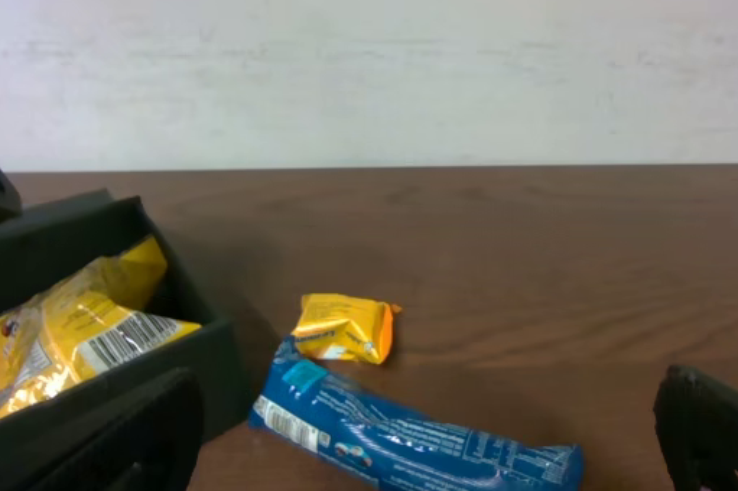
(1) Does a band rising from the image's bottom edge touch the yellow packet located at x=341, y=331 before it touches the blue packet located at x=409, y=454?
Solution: No.
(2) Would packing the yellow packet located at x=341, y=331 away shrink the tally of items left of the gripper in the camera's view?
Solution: Yes.
